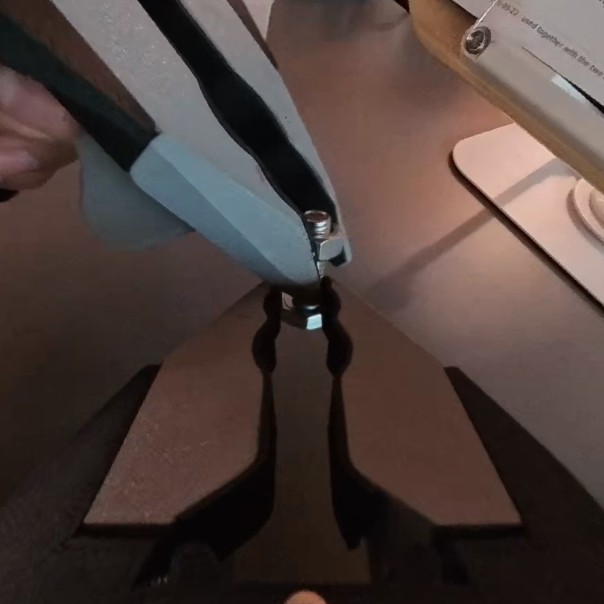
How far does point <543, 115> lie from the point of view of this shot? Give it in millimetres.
Point <543, 115> sits about 191 millimetres away.
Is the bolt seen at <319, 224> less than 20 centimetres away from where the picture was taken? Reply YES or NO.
YES
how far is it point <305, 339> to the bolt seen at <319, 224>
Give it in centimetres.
They're about 8.5 centimetres apart.
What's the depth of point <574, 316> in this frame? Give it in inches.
I'd say 9.7 inches.
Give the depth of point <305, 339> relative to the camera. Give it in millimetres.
It's 206 millimetres away.
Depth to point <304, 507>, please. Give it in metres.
Approximately 0.162 metres.
